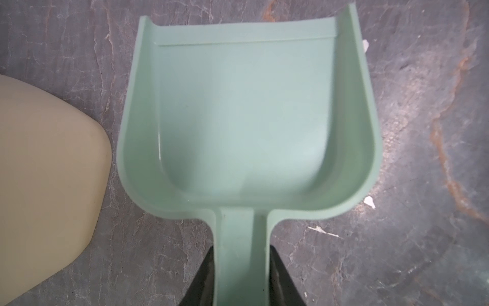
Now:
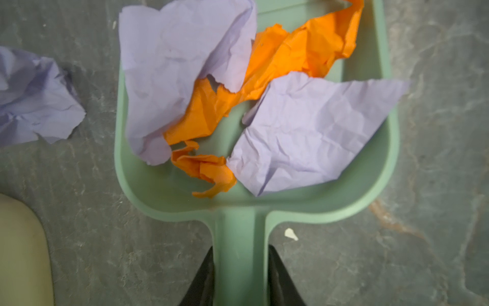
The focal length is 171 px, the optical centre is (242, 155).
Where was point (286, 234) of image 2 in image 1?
[365, 202]
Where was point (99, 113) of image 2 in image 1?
hidden
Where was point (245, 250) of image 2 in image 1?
moved
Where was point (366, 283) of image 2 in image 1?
[429, 259]
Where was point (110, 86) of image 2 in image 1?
hidden
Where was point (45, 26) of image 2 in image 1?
out of view
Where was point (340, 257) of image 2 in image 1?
[410, 231]
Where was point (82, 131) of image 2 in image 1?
hidden
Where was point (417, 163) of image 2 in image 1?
out of view
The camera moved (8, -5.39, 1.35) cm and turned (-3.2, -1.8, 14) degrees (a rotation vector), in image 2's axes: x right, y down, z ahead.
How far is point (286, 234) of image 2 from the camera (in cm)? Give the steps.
In image 1: (365, 202)
Lens distortion: small, but non-square pixels can throw off triangulation
Estimated depth ~ 12.8 cm
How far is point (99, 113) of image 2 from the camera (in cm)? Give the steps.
In image 1: hidden, so can't triangulate
Estimated depth ~ 14.8 cm
